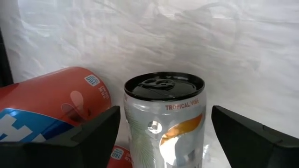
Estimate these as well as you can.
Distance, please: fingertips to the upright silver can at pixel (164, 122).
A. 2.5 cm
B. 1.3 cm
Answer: A
